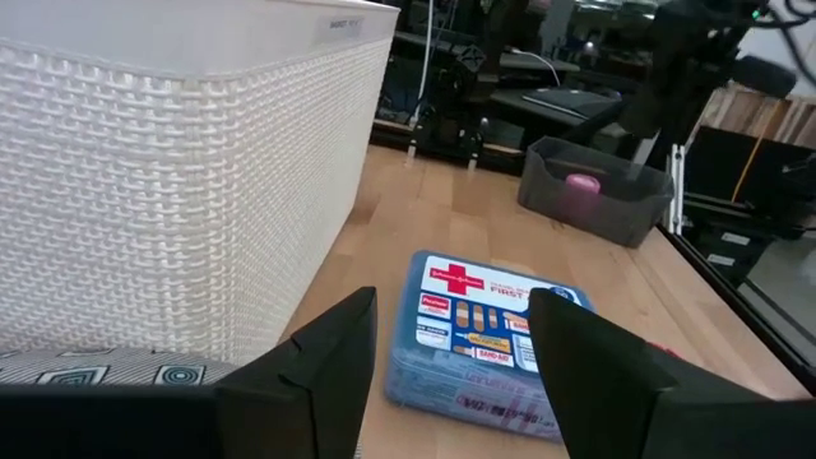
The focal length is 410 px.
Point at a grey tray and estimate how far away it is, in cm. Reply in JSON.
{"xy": [599, 205], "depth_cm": 61.1}
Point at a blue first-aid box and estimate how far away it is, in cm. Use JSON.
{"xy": [491, 333], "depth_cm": 29.0}
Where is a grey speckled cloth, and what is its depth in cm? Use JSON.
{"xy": [89, 374], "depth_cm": 14.8}
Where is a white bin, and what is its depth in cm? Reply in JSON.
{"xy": [167, 167], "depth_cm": 13.1}
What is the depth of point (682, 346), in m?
0.415
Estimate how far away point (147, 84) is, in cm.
11.6
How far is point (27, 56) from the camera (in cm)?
11.2
